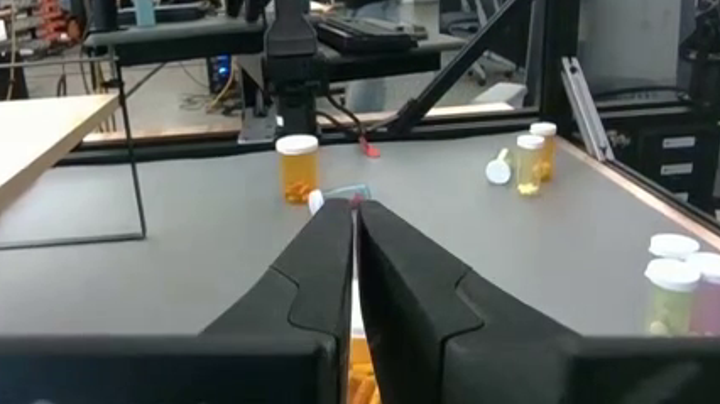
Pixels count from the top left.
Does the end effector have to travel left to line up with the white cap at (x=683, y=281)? nope
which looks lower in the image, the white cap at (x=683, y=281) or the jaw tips In the image, the white cap at (x=683, y=281) appears lower than the jaw tips.
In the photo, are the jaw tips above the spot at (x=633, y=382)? Yep.
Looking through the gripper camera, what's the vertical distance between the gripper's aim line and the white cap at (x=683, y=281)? Moving 142 mm down aligns it.
